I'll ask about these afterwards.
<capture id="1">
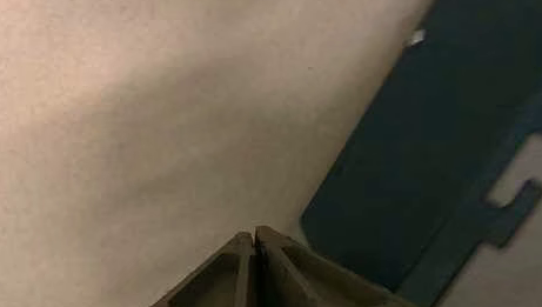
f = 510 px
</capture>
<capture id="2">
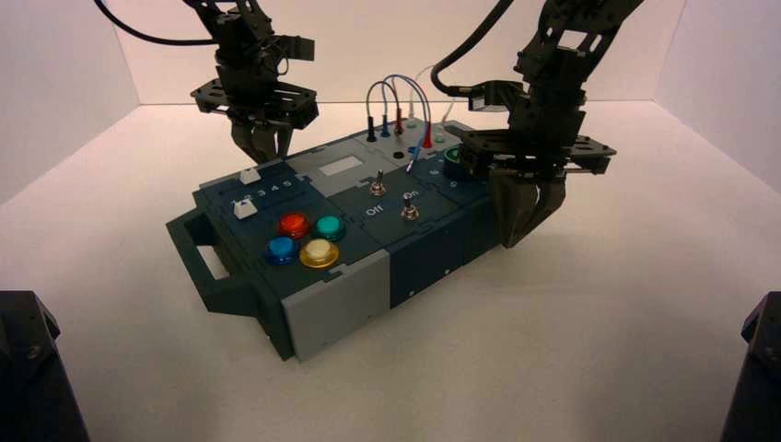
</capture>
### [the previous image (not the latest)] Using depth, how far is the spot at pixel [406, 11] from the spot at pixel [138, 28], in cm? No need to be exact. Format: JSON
{"answer_cm": 9}

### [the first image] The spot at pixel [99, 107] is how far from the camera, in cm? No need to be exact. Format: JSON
{"answer_cm": 17}

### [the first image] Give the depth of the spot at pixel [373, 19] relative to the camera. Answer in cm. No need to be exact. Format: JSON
{"answer_cm": 17}

